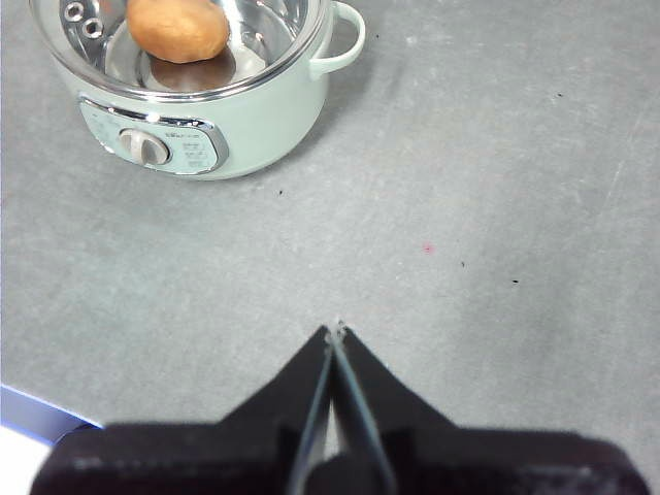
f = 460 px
Pixel [384, 248] sits 46 cm from the camera.
Seen from the camera, pixel [239, 180] lies at a depth of 48 cm.
Pixel [493, 222] sits 48 cm from the camera.
From the lens, pixel [450, 201] is about 49 cm away.
Between pixel [76, 139] and pixel [334, 369], the distance is 48 cm.
Pixel [74, 340] sits 41 cm from the camera.
The depth of pixel [334, 369] is 11 cm.
The depth of pixel [76, 139] is 48 cm.
